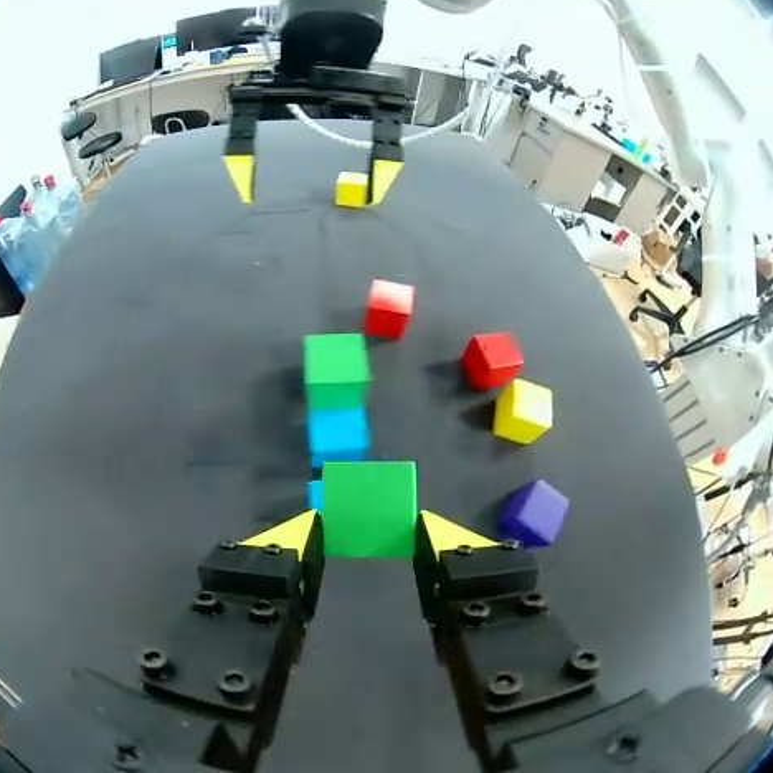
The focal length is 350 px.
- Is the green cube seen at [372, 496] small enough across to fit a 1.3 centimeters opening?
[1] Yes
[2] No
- 2
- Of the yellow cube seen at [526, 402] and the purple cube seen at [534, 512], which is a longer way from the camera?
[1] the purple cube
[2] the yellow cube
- 2
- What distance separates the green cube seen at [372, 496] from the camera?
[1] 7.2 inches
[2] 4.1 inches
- 2
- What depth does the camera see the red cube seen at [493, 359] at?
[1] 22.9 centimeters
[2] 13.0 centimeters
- 1
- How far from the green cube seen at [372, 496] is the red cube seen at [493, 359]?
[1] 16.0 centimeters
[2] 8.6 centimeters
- 1
